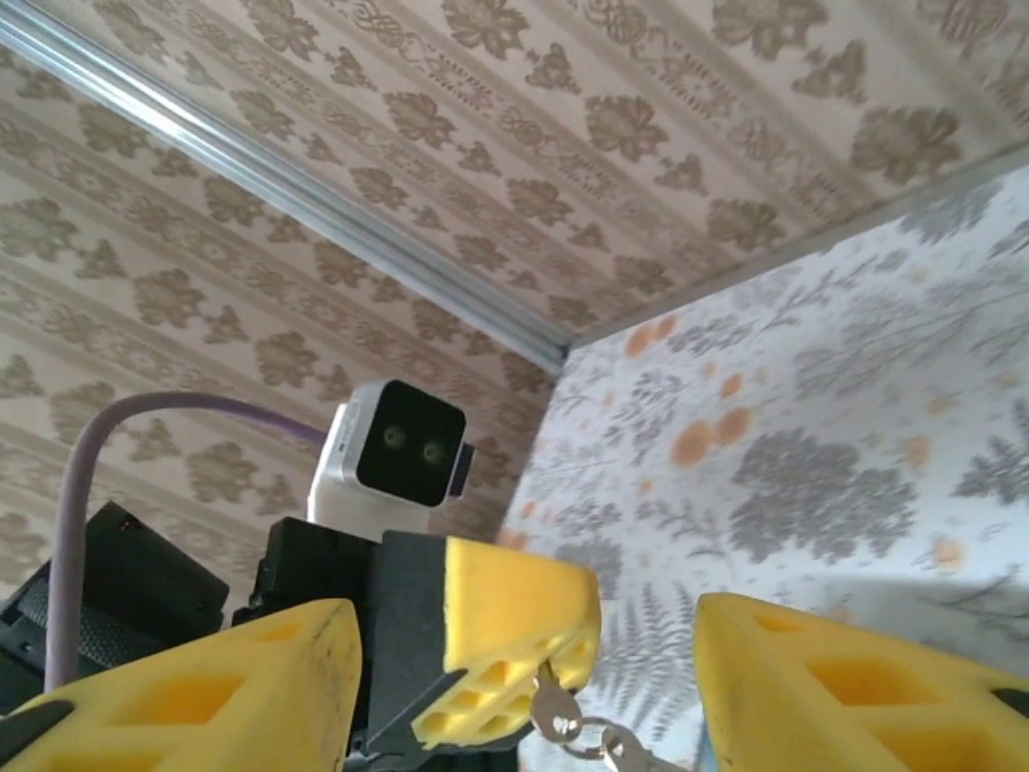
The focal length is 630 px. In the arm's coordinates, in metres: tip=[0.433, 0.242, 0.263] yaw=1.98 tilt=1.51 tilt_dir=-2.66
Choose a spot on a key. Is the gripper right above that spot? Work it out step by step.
Key: at (553, 703)
Where the gripper would land: below the image
Error right in the image: about -0.053 m
Error up in the image: about 0.032 m
Image right, in the arm's axes = (cos(yaw), sin(yaw)) = (cos(1.98), sin(1.98)) = (-0.398, 0.917)
Image up, in the arm's axes = (-sin(yaw), cos(yaw)) = (-0.917, -0.398)
Move = error right * image right + error up * image up = -0.053 * (-0.398, 0.917) + 0.032 * (-0.917, -0.398) = (-0.008, -0.061) m
Goal = tip + move = (0.433, 0.242) + (-0.008, -0.061) = (0.425, 0.181) m
Length of the move = sqrt((-0.008)^2 + (-0.061)^2) = 0.062 m
Lined up (within 0.02 m)? 0.062 >= 0.02, so no
